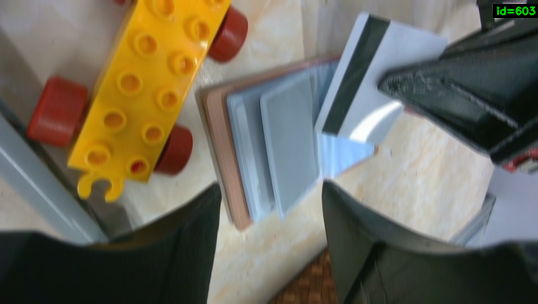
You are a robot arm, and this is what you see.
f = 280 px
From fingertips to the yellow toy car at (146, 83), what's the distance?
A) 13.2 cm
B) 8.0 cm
B
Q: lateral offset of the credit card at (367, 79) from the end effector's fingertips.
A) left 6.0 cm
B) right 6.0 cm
B
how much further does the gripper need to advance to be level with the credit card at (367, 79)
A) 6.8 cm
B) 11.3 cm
A
